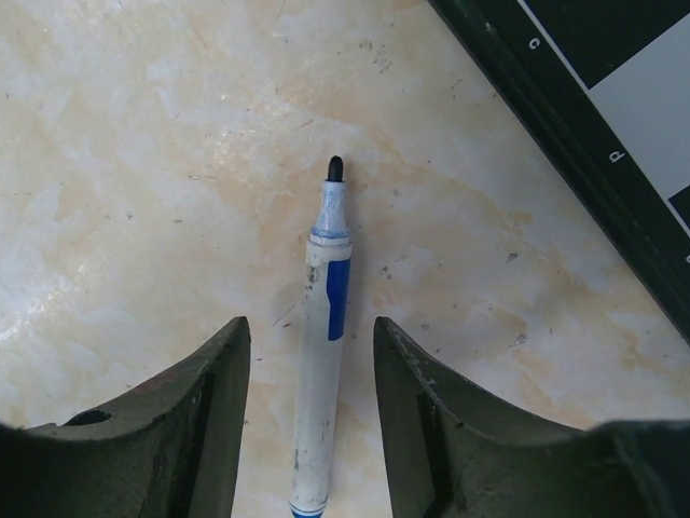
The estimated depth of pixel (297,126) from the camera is 0.149 m.
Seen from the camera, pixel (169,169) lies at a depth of 0.158 m.
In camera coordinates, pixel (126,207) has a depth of 0.163 m.
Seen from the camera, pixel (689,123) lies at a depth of 0.118 m.
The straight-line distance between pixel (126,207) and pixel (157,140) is 0.028 m.
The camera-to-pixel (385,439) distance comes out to 0.125 m.
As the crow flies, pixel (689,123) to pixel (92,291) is 0.197 m.
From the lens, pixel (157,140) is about 0.155 m away.
